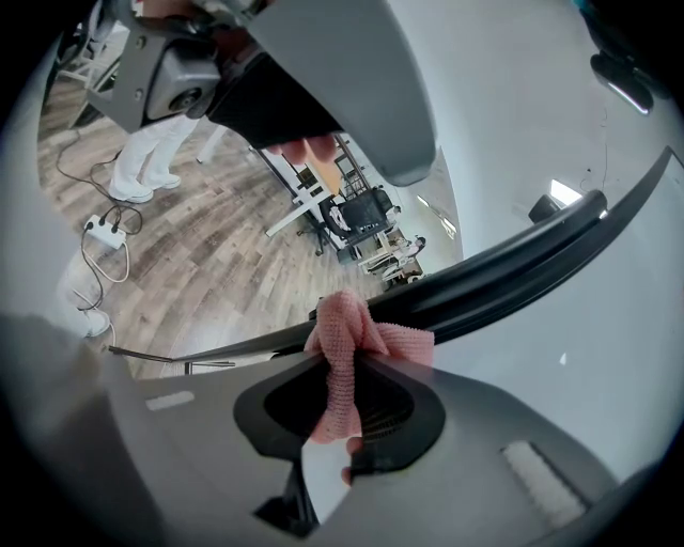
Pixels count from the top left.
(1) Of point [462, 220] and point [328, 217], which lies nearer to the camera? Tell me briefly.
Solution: Measured from the camera, the closer of point [462, 220] and point [328, 217] is point [328, 217].
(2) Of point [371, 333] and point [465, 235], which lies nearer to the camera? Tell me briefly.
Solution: Measured from the camera, the closer of point [371, 333] and point [465, 235] is point [371, 333].
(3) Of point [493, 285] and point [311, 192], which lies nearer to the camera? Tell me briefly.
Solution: Measured from the camera, the closer of point [493, 285] and point [311, 192] is point [493, 285].
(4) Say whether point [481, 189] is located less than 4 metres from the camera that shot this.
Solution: yes
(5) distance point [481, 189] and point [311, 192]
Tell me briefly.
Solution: The distance from point [481, 189] to point [311, 192] is 2.77 metres.
